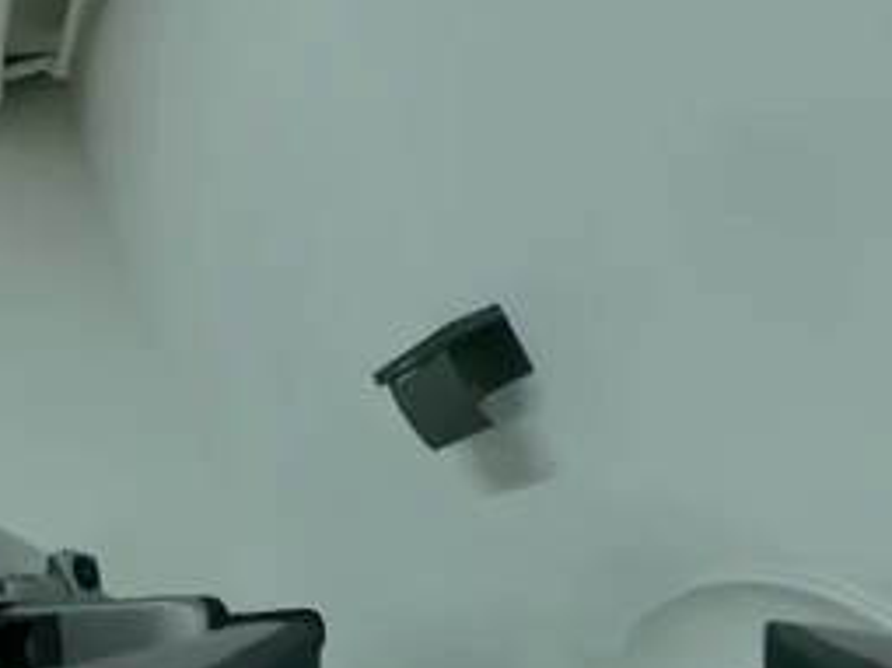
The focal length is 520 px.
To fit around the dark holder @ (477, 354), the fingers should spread 0.176 meters.
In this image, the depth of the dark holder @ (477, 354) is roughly 0.669 meters.
